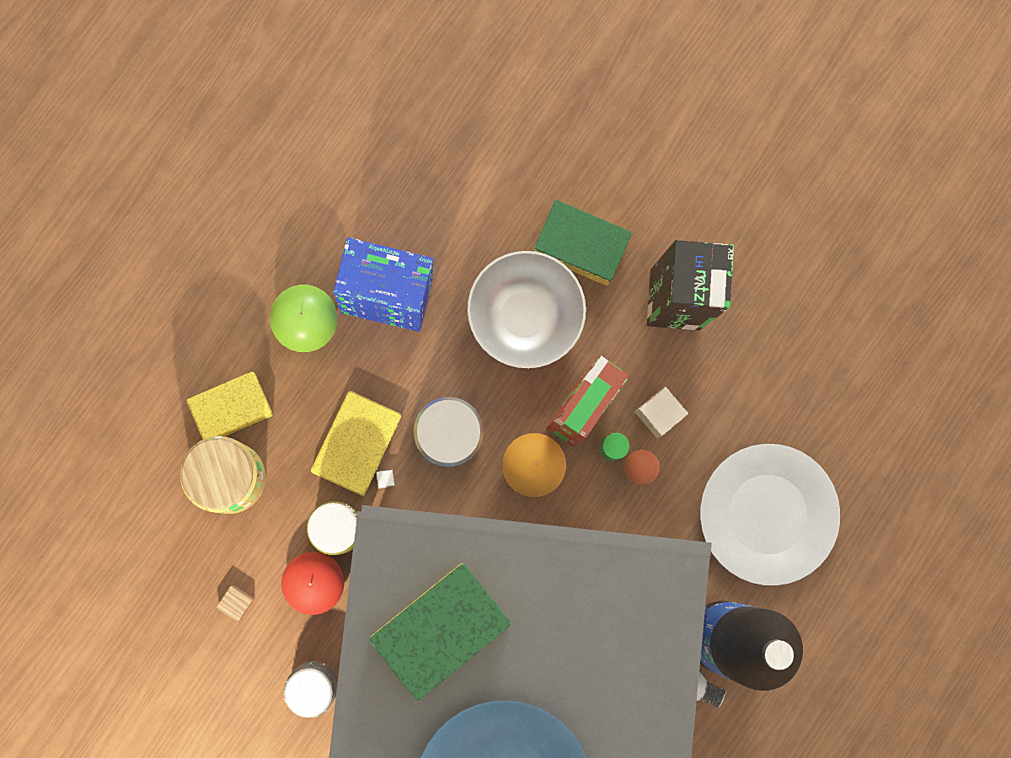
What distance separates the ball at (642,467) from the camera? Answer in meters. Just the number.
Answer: 1.92
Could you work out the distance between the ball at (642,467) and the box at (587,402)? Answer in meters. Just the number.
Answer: 0.16
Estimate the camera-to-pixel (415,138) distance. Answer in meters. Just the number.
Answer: 1.99
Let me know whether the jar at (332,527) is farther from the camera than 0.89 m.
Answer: Yes.
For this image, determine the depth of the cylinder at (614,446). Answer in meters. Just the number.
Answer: 1.92
